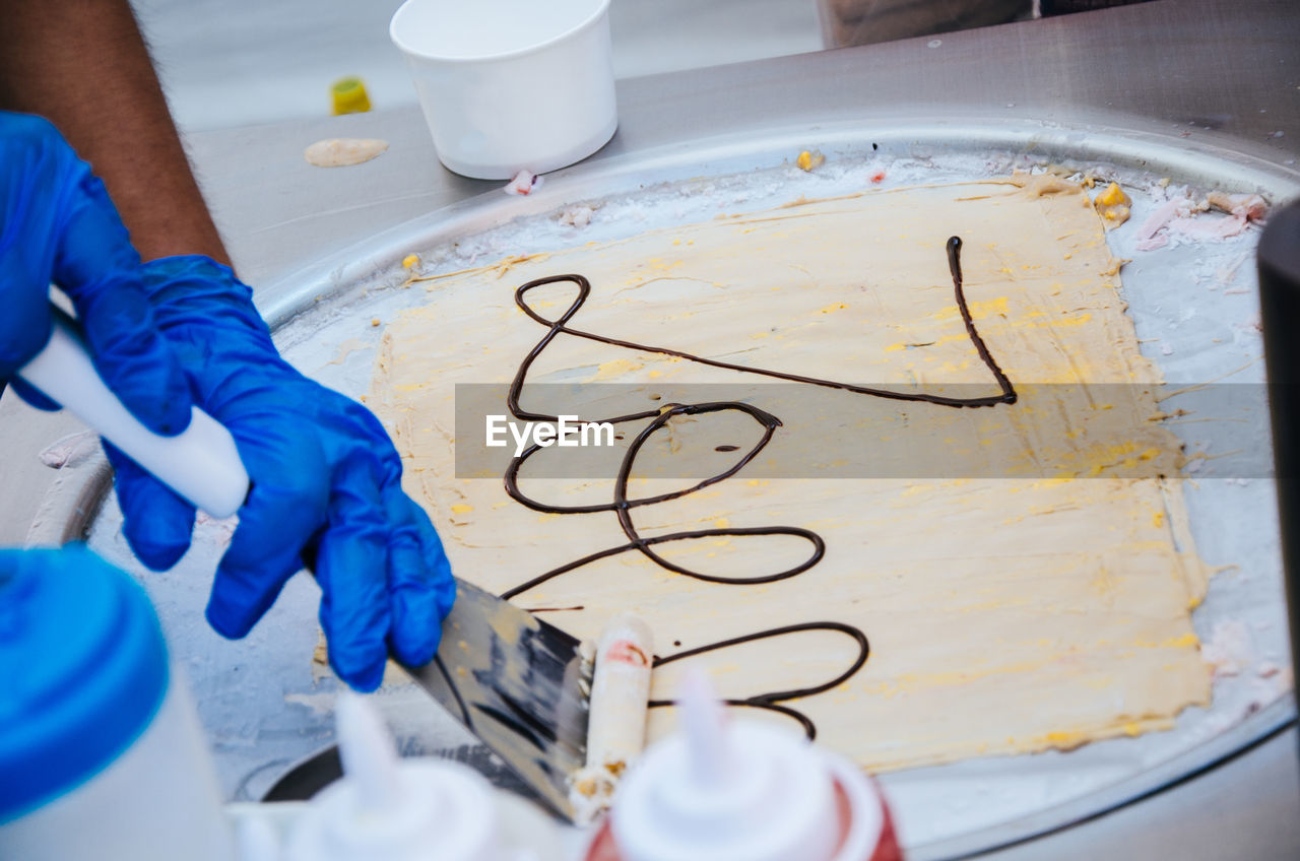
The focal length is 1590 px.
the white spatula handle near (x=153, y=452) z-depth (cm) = 53.6
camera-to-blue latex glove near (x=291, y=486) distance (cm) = 57.5
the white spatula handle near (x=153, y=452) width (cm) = 2.8
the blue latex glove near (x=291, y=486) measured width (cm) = 10.0
